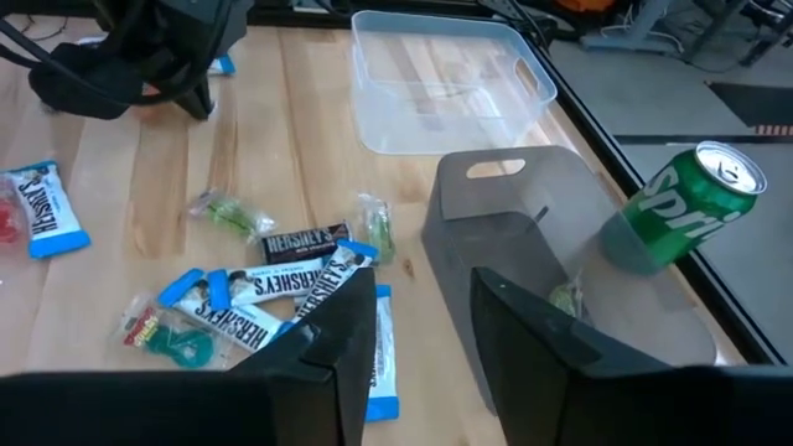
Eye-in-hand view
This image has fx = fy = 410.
(1) Not the length, the width: how wide is the can? Answer in a sentence.
Solution: The physical width of the can comes out to 65 mm.
(2) How far off is the can from whoever took this picture? Answer in a sentence.
Solution: The distance between the lens and the can is 301 mm.
